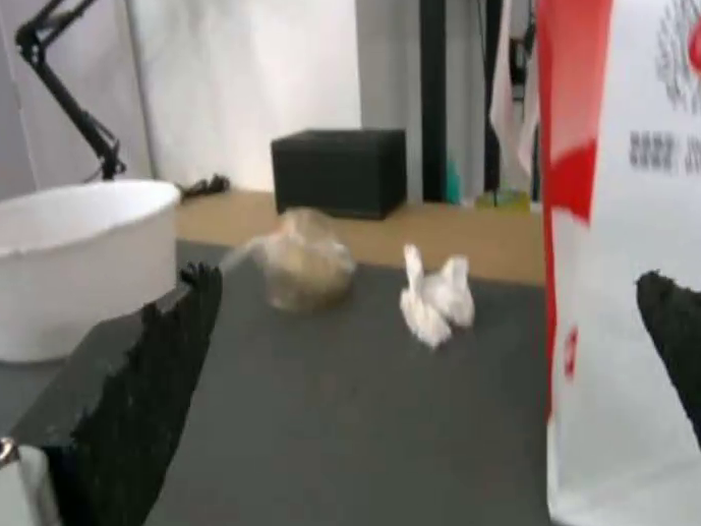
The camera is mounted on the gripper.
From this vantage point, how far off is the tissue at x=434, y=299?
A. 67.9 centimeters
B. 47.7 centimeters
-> B
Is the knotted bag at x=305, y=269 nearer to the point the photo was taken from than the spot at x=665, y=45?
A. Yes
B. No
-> B
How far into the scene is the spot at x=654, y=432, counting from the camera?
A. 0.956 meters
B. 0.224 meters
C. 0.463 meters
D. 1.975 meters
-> B
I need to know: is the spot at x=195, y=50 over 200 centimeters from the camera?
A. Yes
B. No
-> B
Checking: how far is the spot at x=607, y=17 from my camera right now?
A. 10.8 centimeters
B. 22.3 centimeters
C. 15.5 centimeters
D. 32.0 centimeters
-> B
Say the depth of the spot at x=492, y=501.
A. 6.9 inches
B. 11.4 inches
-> B
